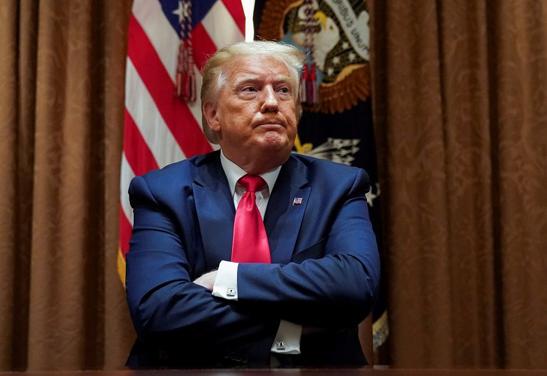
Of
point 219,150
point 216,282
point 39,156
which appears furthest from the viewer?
point 39,156

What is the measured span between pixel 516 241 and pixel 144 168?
1.73m

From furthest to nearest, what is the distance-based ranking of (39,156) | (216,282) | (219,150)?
(39,156)
(219,150)
(216,282)

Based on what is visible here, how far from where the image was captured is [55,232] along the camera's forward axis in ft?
9.17

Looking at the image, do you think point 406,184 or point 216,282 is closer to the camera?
point 216,282

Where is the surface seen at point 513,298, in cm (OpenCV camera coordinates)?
(110, 51, 285)

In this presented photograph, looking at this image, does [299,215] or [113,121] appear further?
[113,121]

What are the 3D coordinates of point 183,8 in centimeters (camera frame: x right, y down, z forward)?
(-40, -81, 280)

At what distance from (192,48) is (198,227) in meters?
1.05

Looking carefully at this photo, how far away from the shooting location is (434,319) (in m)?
2.84

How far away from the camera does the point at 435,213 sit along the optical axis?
287 centimetres

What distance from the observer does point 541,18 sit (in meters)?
2.96

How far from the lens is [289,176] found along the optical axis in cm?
220

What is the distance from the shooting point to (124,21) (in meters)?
2.97

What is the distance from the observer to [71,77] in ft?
9.37

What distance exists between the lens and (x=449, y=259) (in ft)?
9.57

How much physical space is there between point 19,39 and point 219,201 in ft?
4.88

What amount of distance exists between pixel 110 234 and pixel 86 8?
3.47 ft

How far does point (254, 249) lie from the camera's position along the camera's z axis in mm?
1989

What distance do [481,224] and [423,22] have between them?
100cm

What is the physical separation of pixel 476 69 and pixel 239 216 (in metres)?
1.59

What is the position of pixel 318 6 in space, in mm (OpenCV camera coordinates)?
(218, -884, 3027)
